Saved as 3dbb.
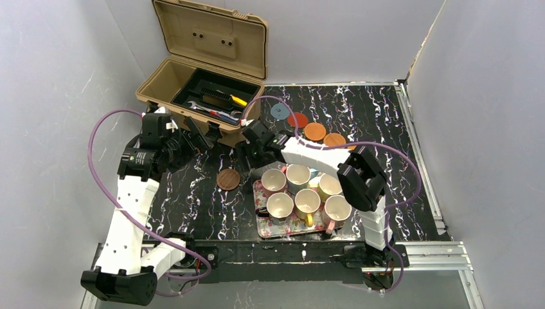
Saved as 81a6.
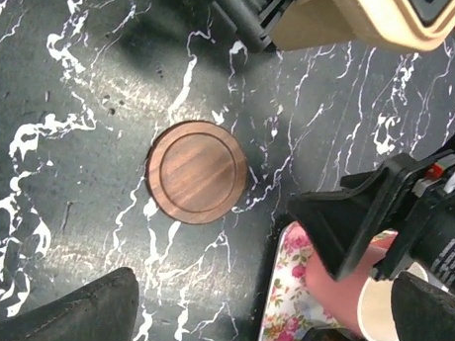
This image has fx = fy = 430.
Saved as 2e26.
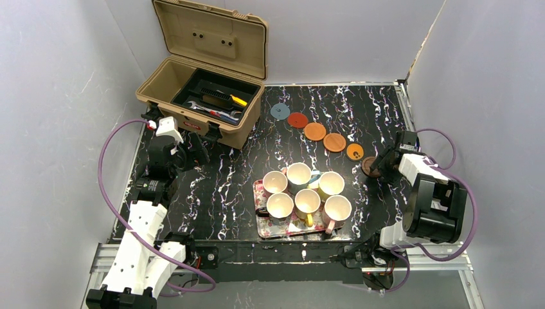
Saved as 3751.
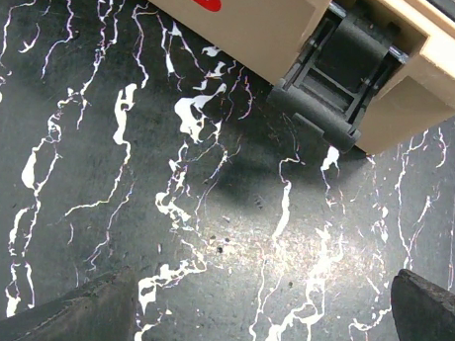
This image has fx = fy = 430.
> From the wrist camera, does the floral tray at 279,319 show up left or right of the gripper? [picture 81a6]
Hmm, right.
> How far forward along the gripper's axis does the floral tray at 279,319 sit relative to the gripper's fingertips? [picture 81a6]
The floral tray at 279,319: 12.7 centimeters.
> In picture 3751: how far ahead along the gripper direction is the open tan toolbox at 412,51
Around 12.7 centimeters to go.
